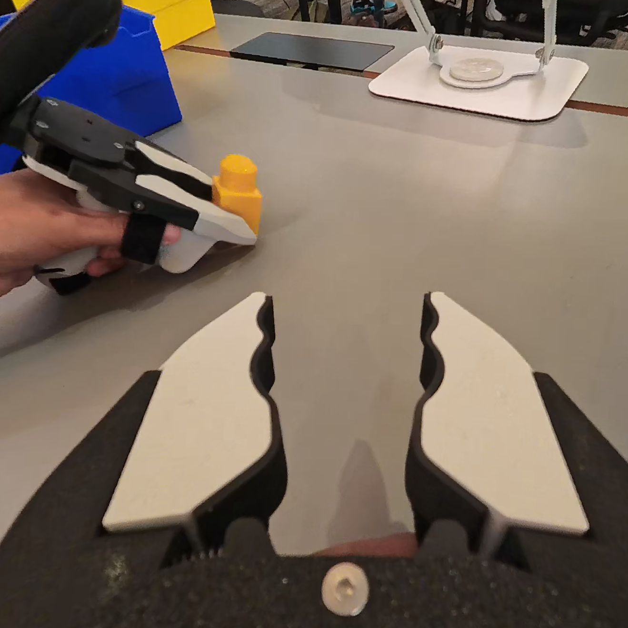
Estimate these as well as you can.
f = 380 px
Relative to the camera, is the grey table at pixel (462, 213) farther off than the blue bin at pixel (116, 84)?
Nope
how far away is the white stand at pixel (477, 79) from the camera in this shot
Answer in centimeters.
Roughly 43.2 centimeters from the viewpoint.
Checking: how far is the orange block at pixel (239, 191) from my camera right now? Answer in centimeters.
Roughly 29.8 centimeters from the viewpoint.
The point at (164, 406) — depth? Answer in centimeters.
Roughly 8.4 centimeters.
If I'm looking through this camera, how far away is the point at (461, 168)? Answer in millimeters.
Its depth is about 346 millimeters.
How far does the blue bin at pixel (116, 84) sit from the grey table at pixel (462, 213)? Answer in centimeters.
About 38.5 centimeters.
